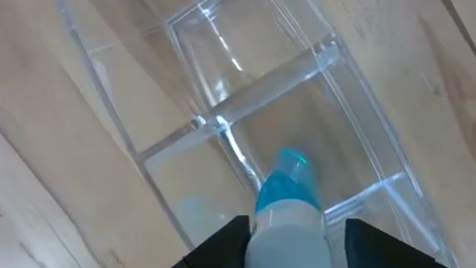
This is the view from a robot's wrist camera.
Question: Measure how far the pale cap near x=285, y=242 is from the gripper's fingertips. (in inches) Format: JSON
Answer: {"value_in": 0.9}

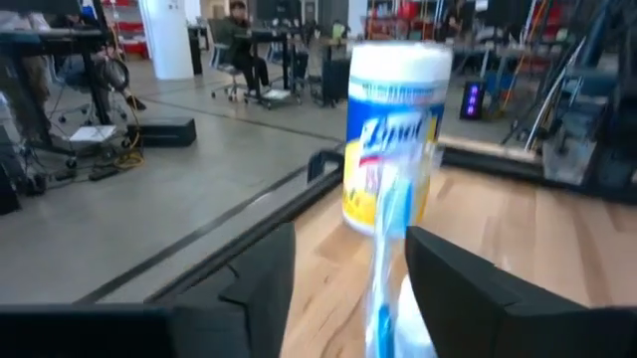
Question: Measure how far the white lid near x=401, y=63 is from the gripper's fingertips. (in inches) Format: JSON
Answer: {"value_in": 9.9}

